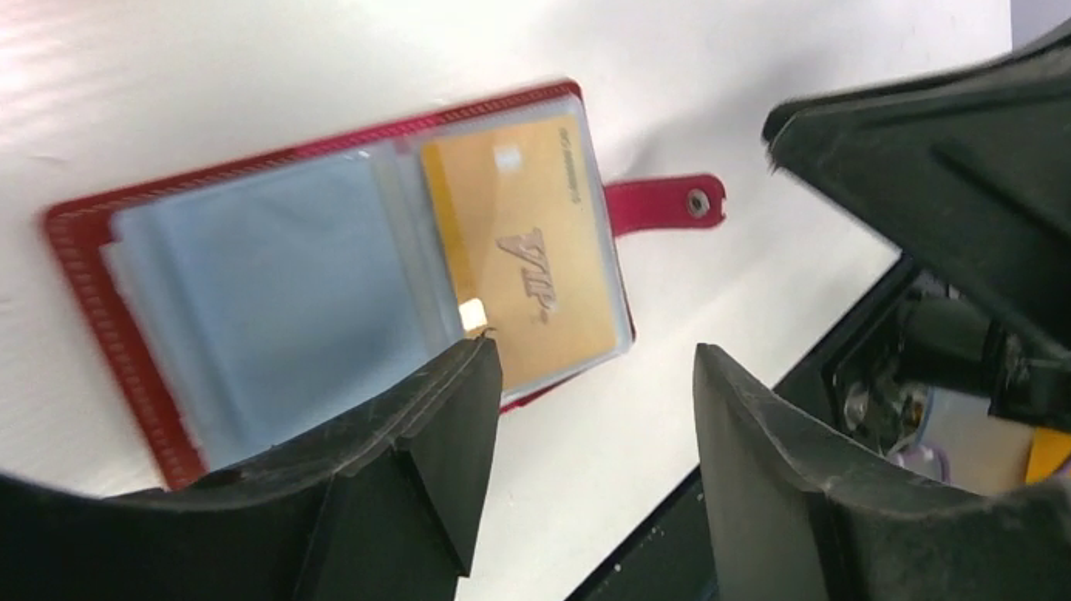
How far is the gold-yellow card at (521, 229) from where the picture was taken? ~22.3 centimeters
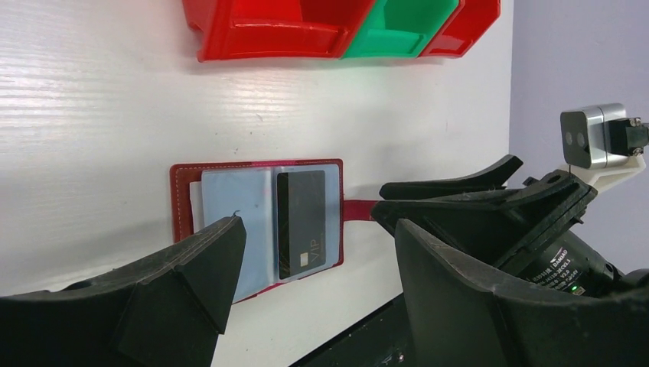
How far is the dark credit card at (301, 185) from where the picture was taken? ~27.4 centimeters
